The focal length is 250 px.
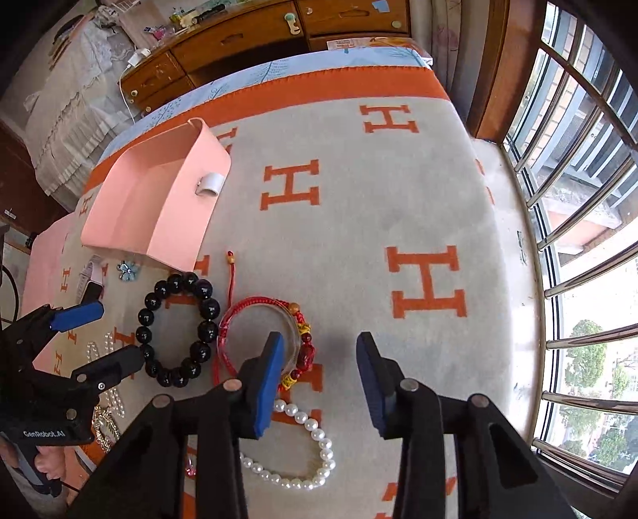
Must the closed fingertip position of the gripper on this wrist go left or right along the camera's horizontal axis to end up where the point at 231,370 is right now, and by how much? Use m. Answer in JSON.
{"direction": "left", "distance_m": 0.053}

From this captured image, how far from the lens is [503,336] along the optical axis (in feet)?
0.345

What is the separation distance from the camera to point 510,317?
10.7 centimetres

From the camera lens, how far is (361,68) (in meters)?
0.203

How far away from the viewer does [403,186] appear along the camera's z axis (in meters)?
0.145

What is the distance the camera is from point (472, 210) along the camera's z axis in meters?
0.130

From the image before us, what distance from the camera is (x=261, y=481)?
10.5 centimetres

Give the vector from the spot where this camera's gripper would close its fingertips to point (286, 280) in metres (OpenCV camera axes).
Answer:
(-0.021, -0.033, 0.011)

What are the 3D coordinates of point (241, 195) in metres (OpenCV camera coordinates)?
(-0.058, -0.059, 0.168)

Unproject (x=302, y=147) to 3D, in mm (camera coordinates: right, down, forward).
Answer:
(-14, -99, 172)

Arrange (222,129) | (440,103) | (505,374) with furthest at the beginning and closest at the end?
(222,129)
(440,103)
(505,374)

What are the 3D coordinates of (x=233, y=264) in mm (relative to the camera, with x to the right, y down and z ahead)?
(-56, -7, 151)

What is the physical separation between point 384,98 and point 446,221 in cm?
14.0

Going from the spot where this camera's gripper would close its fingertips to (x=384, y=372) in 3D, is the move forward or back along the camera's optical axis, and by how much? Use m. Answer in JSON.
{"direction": "back", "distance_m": 0.047}

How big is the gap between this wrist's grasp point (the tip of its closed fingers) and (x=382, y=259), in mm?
57

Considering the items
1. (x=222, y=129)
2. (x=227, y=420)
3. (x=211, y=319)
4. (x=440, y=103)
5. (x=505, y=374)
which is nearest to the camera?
(x=227, y=420)

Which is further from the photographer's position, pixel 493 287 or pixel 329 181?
pixel 329 181

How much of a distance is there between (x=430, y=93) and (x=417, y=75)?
4.2 cm

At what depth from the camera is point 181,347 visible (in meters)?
0.141

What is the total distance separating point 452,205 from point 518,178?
2.120ft

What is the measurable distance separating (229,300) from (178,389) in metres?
0.074

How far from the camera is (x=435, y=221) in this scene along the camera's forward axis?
0.438ft

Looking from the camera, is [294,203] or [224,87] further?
[224,87]

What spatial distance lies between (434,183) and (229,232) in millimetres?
143

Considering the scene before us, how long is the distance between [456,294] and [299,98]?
224 mm

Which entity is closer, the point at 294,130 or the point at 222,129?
the point at 294,130

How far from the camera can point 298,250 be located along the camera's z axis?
5.69 inches
